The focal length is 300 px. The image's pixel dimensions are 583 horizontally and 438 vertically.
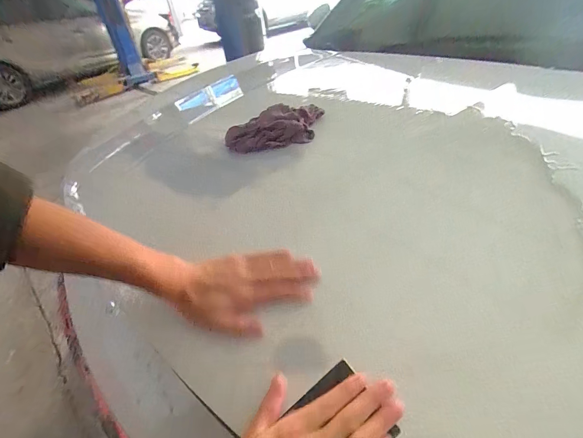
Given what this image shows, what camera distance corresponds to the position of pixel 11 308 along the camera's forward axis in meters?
1.549

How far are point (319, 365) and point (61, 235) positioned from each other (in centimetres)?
31.2

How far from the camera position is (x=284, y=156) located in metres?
0.610

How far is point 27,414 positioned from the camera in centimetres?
121.3

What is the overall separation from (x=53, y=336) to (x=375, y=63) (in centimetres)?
193.7

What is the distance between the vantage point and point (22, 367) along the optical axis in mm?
1350

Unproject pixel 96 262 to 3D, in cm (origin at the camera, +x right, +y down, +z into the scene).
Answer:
(-22.4, 5.0, 34.3)

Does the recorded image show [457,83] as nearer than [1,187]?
No

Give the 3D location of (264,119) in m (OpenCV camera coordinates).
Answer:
(-0.055, -0.200, 0.601)

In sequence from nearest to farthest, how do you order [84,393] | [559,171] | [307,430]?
[307,430] < [559,171] < [84,393]

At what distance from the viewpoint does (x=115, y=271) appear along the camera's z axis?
1.148 feet

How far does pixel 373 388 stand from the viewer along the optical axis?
28.6 centimetres

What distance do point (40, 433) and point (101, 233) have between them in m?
1.388

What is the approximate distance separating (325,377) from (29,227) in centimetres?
34.5

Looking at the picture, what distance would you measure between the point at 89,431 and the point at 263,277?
4.416 feet

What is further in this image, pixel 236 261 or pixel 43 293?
pixel 43 293

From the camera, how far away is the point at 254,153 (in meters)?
0.619

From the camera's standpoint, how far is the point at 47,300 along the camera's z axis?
5.283ft

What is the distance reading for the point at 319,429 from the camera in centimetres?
26.6

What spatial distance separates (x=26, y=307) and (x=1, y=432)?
610 millimetres

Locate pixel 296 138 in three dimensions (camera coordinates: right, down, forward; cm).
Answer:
(1.0, -15.6, 57.8)

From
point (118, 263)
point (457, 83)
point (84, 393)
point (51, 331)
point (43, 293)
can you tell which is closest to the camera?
point (118, 263)

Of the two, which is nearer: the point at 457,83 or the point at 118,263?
the point at 118,263
